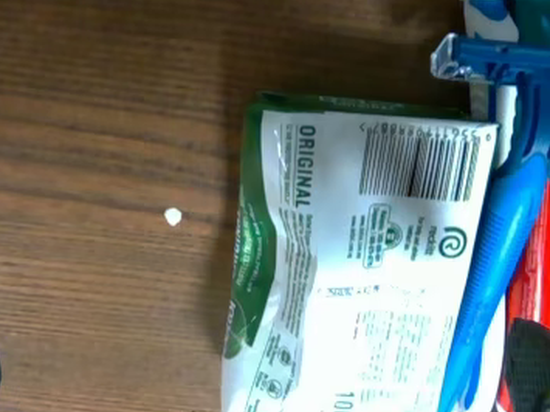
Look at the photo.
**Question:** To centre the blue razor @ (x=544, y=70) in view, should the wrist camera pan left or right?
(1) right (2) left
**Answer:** 1

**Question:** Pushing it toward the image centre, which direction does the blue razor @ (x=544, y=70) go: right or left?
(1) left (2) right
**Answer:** 1

